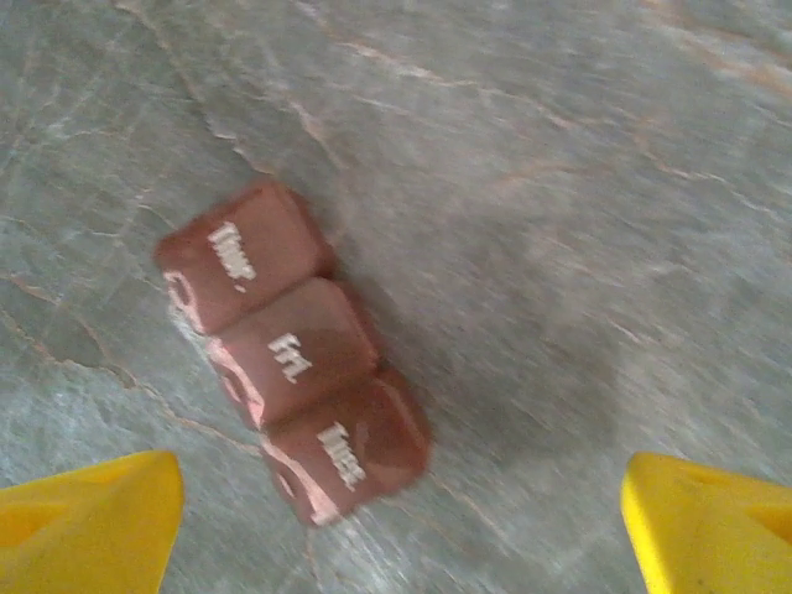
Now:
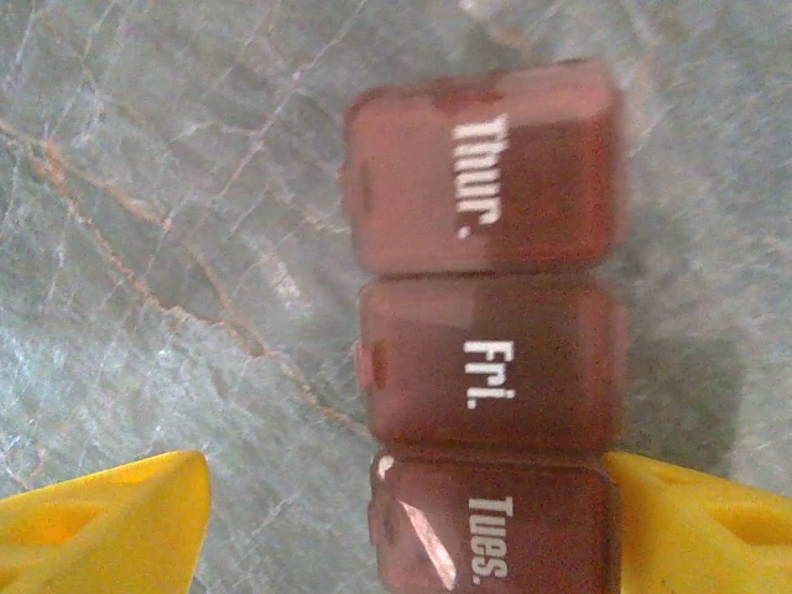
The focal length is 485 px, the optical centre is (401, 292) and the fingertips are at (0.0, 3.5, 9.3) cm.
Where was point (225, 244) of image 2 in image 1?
[101, 311]
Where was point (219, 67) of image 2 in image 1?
[87, 194]
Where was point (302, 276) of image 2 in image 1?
[154, 327]
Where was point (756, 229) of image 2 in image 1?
[415, 267]
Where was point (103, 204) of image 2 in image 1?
[9, 292]
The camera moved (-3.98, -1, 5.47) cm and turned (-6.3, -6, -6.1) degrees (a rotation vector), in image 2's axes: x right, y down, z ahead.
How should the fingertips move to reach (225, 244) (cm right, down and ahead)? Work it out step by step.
In image 1: (101, 311)
Lens distortion: small
With the camera's turn undone = (101, 311) rotated by (6.3, 6, 6.1) degrees = (168, 230)
Disparity in x = 168 − 225 = -57 px
Pixels from centre = 168 − 401 = -233 px
Depth = (focal length × move right − pixels from centre × move ahead) / disparity = (485 × (-3.98) − (-233) × 5.47) / (-57) = (-1930.3 − (-1274.51)) / (-57) = -655.79 / (-57) = 11.5 cm
Right of the camera = (x − centre x) × depth / focal length = (225 − 401) × 11.5 / 485 = -4.2 cm
Down from the camera = (y − centre y) × depth / focal length = (244 − 292) × 11.5 / 485 = -1.1 cm
Offset = (right, down, depth) − fingertips = (-4.2, -1.1, 11.5) − (0.0, 3.5, 9.3) = (-4.2, -4.6, 2.2) cm
Is that point where the fingertips would close? no
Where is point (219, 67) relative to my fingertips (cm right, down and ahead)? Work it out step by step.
In image 1: (87, 194)
Lens distortion: small
With the camera's turn undone = (87, 194) rotated by (6.3, 6, 6.1) degrees = (161, 115)
Disparity in x = 161 − 219 = -58 px
Pixels from centre = 161 − 401 = -240 px
Depth = (focal length × move right − pixels from centre × move ahead) / disparity = (485 × (-3.98) − (-240) × 5.47) / (-58) = (-1930.3 − (-1312.8)) / (-58) = -617.5 / (-58) = 10.6 cm
Right of the camera = (x − centre x) × depth / focal length = (219 − 401) × 10.6 / 485 = -4.0 cm
Down from the camera = (y − centre y) × depth / focal length = (67 − 292) × 10.6 / 485 = -4.9 cm
Offset = (right, down, depth) − fingertips = (-4.0, -4.9, 10.6) − (0.0, 3.5, 9.3) = (-4.0, -8.4, 1.3) cm
Is that point where the fingertips would close? no
